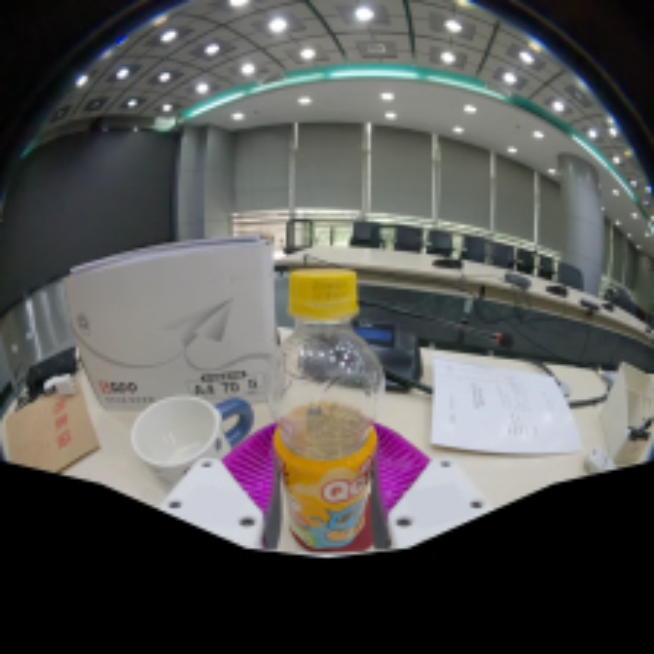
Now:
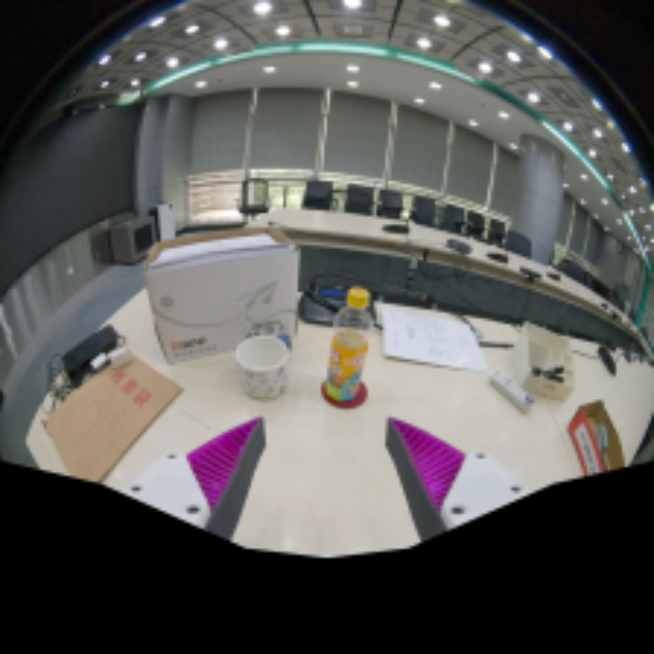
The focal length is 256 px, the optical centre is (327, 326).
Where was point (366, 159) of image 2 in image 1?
[412, 198]
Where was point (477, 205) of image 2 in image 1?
[526, 242]
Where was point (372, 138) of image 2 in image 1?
[417, 175]
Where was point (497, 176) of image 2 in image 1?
[542, 208]
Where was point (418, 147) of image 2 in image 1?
[464, 182]
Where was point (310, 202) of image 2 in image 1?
[357, 243]
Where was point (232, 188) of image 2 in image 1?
[278, 228]
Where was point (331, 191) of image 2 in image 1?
[378, 232]
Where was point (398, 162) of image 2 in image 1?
[445, 199]
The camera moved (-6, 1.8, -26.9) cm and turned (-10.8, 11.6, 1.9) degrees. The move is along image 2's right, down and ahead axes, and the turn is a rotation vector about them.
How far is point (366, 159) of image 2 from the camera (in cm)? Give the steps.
Match in image 1: (412, 198)
Lens distortion: too large to triangulate
Depth ≈ 426.2 cm
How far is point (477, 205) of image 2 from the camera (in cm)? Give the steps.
Match in image 1: (526, 242)
Lens distortion: too large to triangulate
Depth ≈ 490.6 cm
